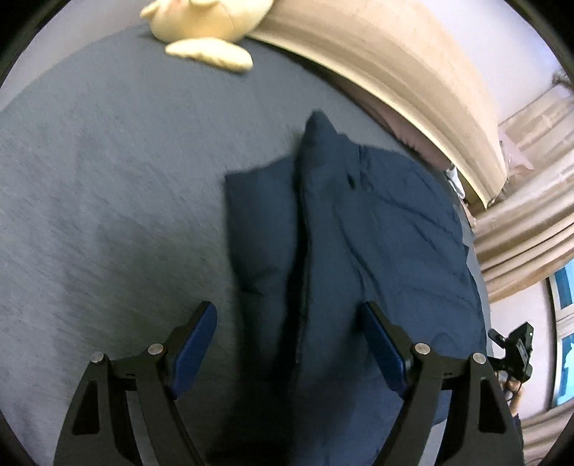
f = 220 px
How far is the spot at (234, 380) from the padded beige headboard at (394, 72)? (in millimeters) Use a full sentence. A string stretched from the spot at (234, 380) to the padded beige headboard at (394, 72) would measure 618 mm.
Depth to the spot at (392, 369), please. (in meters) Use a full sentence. From the viewpoint of this photo, the spot at (392, 369) is 0.073 m away.
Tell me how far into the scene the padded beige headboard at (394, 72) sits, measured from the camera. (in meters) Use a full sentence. Along the camera's viewing axis, the padded beige headboard at (394, 72) is 0.350 m out.
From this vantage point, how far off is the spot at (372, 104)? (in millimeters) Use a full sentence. The estimated depth of the spot at (372, 104) from the camera is 470 mm.
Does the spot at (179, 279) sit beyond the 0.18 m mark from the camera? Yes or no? no
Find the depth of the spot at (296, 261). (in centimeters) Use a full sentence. From the viewpoint of this photo, the spot at (296, 261) is 12.8 cm away.
